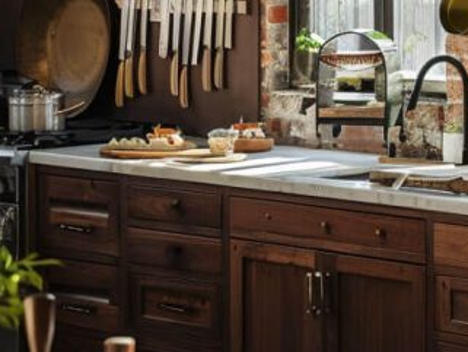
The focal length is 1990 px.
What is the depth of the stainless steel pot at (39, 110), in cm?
718.0
